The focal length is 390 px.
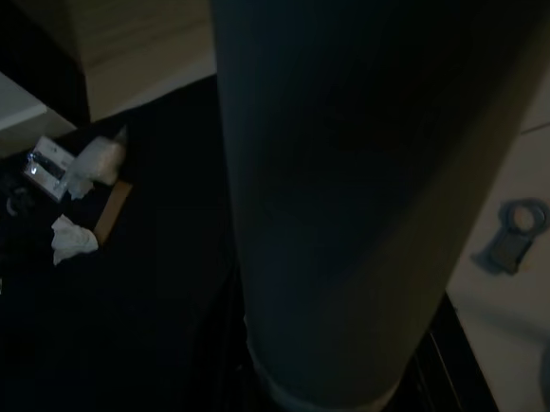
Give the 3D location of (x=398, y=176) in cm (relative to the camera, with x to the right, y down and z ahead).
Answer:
(1.6, -0.4, 5.1)

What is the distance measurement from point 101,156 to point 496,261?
2.588 ft

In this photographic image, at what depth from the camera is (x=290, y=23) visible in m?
0.05

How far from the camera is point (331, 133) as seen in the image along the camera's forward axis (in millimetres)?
52

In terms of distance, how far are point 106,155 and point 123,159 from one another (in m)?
0.04

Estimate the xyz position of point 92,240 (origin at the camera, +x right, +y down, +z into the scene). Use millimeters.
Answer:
(-388, 72, 806)

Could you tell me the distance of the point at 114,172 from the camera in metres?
0.83

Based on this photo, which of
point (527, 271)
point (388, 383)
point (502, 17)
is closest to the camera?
point (502, 17)

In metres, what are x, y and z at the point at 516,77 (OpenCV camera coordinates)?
(0.030, -0.016, 0.047)

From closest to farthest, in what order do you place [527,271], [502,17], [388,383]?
1. [502,17]
2. [388,383]
3. [527,271]

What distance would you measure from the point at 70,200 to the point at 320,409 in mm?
923

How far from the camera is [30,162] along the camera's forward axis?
0.90 meters

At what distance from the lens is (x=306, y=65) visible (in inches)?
1.98

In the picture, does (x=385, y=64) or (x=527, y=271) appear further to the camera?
(x=527, y=271)

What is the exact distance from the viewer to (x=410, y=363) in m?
0.07

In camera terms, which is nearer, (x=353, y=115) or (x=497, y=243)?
(x=353, y=115)

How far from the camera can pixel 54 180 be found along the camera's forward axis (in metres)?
0.87

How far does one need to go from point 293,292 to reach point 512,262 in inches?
27.53

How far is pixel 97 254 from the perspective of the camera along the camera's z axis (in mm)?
804

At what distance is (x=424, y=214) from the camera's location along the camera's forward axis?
0.173ft

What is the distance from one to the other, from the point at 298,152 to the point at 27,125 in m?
1.01
